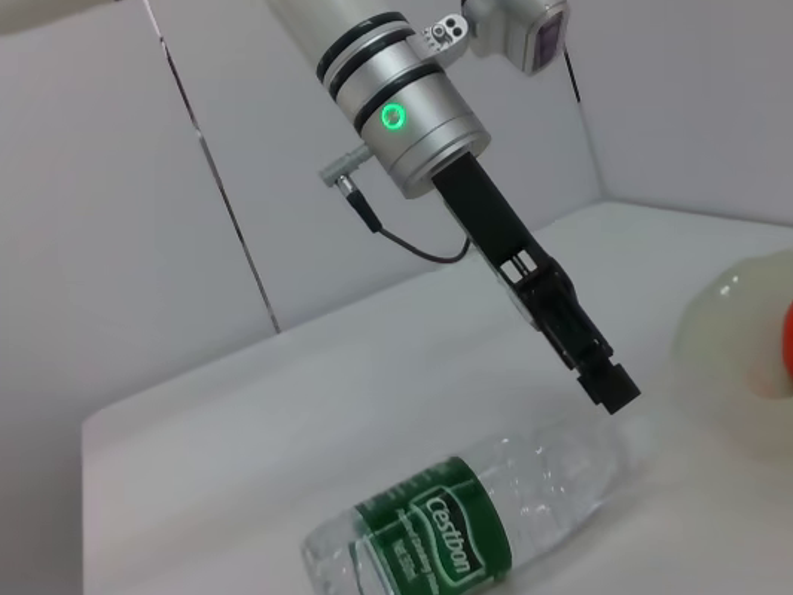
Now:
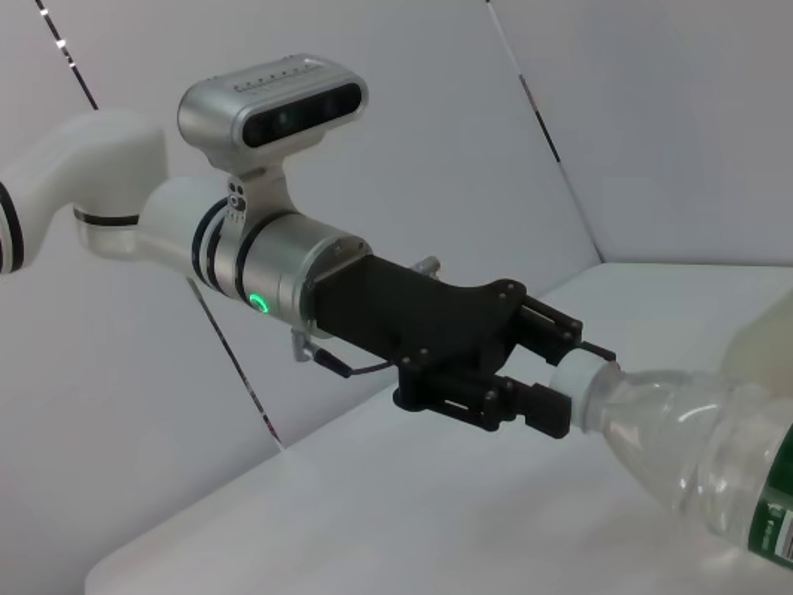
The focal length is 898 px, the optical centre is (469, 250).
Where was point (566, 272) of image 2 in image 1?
[567, 206]
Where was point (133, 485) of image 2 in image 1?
[136, 345]
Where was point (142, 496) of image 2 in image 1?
[143, 355]
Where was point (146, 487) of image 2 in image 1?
[148, 348]
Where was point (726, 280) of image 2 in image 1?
[717, 233]
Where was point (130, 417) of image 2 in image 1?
[140, 281]
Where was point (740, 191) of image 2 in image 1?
[744, 151]
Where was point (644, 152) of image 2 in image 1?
[661, 101]
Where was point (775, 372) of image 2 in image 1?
[746, 320]
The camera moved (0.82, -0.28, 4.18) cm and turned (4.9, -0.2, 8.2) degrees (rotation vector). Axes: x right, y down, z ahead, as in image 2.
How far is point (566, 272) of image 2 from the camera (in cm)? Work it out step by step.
Match in image 1: (567, 206)
Lens distortion: small
With the camera's turn undone = (567, 206) rotated by (-4.9, 0.2, -8.2) degrees = (568, 269)
Shift in y = 269 - 272 = -3 px, too small to triangulate
Depth: about 100.6 cm
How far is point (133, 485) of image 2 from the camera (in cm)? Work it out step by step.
Match in image 1: (136, 345)
Lens distortion: small
With the camera's turn undone = (136, 345) rotated by (-4.9, 0.2, -8.2) degrees = (157, 470)
Shift in x = 157 - 133 = 24 px
Pixels from centre = 157 - 469 = -312 px
Depth = (focal length * move right - pixels from centre * move ahead) / shift = (898 * 0.82 - (-312) * 4.18) / 24 = (736.36 - (-1304.16)) / 24 = 2040.52 / 24 = 85.0 cm
